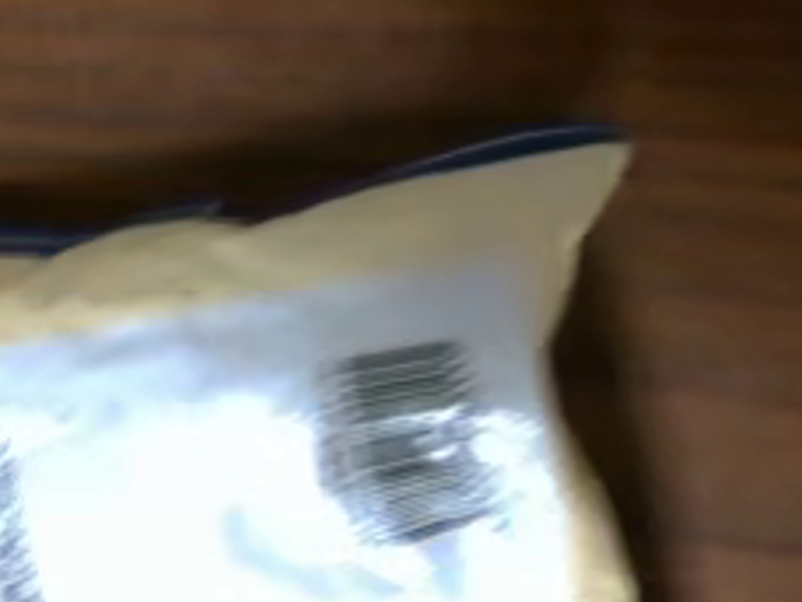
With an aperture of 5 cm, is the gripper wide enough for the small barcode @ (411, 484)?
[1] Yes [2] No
[1] Yes
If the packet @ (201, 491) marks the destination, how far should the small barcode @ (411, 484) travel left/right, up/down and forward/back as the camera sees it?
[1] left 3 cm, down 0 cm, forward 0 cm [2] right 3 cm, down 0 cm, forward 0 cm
[1] left 3 cm, down 0 cm, forward 0 cm
